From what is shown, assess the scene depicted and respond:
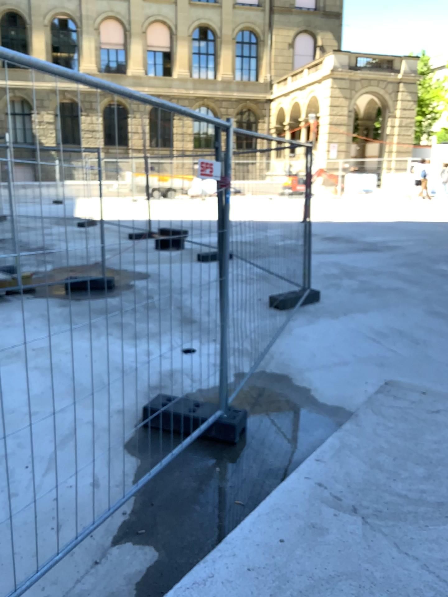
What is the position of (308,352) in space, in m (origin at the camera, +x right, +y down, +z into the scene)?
(0.79, 0.52, 4.75)

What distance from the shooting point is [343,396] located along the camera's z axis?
3.84 metres

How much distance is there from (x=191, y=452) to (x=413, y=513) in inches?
51.3

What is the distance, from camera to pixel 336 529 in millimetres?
2230

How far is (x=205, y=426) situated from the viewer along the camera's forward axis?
10.6 ft

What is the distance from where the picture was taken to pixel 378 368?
4.34 metres

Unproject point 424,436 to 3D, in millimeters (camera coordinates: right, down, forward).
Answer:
(1246, 870, 3137)

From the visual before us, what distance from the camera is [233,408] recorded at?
3.56 meters

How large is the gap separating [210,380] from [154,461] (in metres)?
1.13

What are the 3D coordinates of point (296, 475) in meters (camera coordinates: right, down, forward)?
(0.38, 0.94, 2.64)

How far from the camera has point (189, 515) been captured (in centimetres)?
253

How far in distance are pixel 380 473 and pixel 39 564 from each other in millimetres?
1736

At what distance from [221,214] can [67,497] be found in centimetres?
176

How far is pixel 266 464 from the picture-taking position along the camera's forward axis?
2.99 meters

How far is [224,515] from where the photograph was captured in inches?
100

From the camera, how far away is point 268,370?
4391mm
